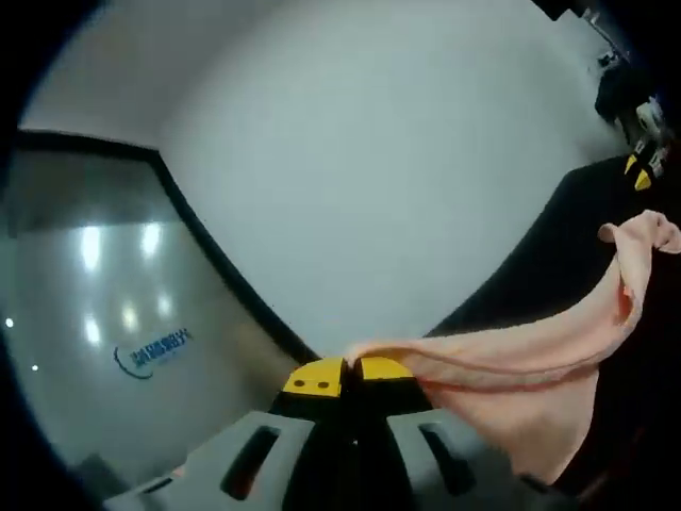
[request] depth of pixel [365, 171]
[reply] 68.6 centimeters
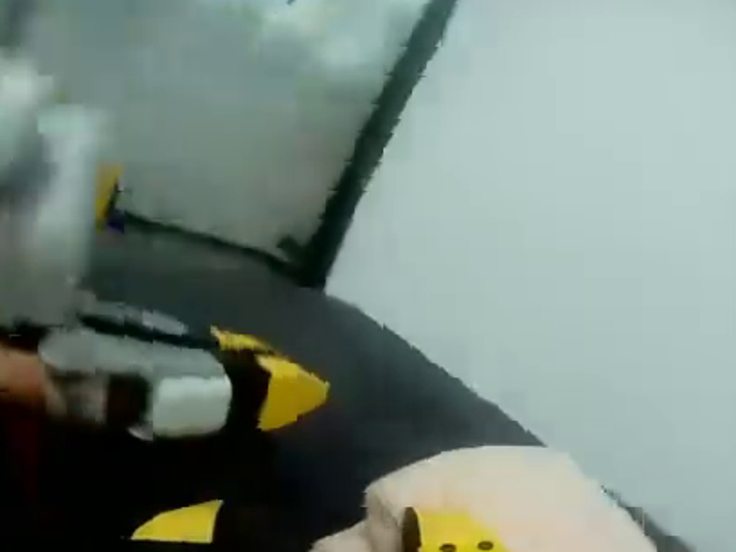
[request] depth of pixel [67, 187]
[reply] 10.0 centimeters
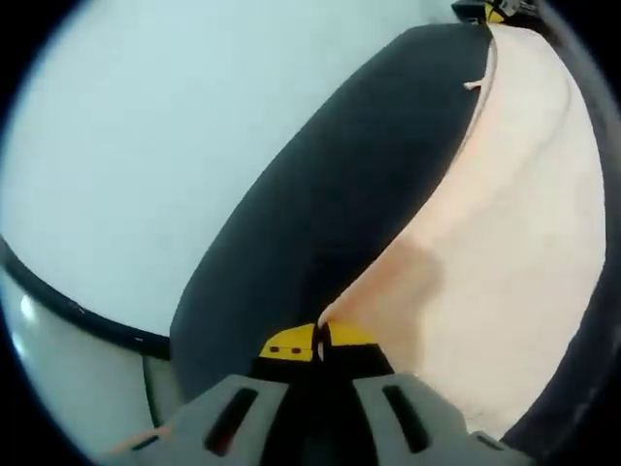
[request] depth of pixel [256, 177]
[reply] 39.1 centimeters
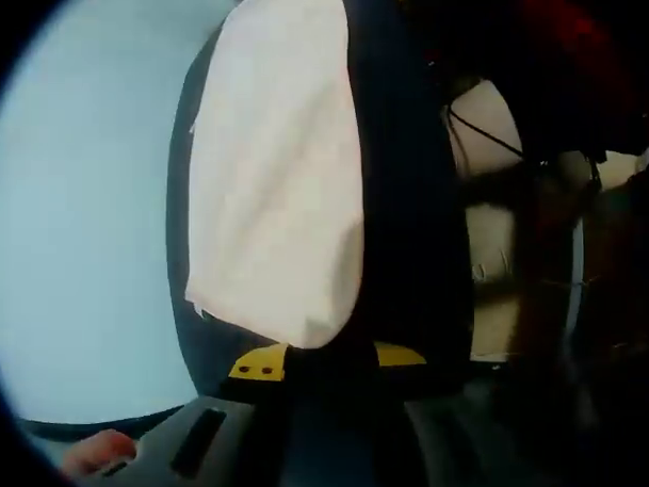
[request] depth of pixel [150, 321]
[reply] 49.2 centimeters
